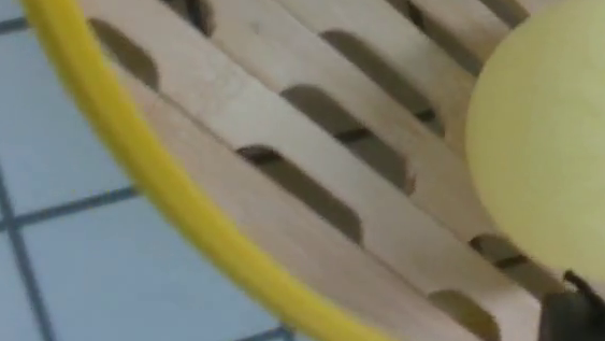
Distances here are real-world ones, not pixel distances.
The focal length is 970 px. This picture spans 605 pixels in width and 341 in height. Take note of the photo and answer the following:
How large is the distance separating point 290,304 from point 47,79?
85 millimetres

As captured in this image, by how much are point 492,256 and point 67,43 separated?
101mm

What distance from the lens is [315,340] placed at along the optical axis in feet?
0.519

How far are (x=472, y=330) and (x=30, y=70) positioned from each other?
0.106 m

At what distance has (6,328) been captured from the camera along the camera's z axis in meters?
0.214

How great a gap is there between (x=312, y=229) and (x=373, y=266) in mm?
15

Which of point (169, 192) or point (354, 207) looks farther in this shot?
point (354, 207)

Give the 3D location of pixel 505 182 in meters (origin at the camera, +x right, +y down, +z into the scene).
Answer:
(0.037, 0.002, 0.177)

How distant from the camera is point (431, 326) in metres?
0.193

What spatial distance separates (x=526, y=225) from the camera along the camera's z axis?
180 millimetres

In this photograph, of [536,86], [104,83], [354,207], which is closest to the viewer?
[104,83]

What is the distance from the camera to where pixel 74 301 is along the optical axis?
0.707ft

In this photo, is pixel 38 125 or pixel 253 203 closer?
pixel 253 203

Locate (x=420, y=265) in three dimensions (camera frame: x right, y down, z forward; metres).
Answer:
(0.024, 0.019, 0.196)

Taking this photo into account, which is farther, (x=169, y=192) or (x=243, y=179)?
(x=243, y=179)

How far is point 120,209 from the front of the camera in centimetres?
21.5

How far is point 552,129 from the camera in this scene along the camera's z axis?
0.173 meters

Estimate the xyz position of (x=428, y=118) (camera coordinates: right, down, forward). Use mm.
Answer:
(27, -11, 204)

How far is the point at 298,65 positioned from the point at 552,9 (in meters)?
0.051

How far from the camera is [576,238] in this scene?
0.584 feet

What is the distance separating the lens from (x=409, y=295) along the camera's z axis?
19.5cm

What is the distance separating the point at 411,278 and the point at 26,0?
0.304ft

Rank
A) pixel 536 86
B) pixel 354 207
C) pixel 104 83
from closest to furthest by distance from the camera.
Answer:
pixel 104 83
pixel 536 86
pixel 354 207
